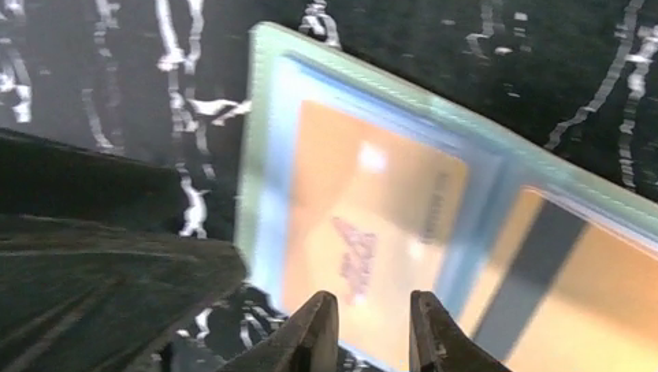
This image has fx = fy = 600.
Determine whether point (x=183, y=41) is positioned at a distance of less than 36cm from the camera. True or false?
True
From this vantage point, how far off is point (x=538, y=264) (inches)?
6.2
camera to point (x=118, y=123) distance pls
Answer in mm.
252
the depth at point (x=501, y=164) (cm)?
15.3
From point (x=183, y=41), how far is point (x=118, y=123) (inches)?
2.3
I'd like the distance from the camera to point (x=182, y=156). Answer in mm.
237
